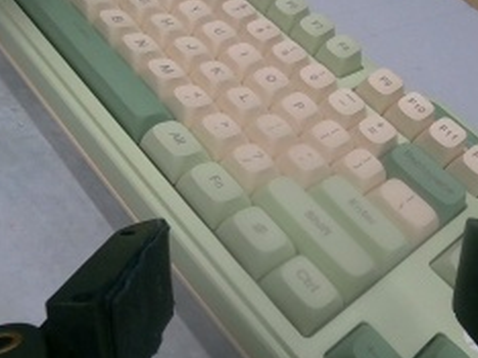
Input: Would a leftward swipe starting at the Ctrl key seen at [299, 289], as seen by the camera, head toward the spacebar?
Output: yes
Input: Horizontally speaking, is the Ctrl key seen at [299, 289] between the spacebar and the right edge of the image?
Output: yes
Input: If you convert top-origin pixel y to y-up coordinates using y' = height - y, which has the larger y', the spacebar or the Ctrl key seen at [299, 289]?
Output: the spacebar
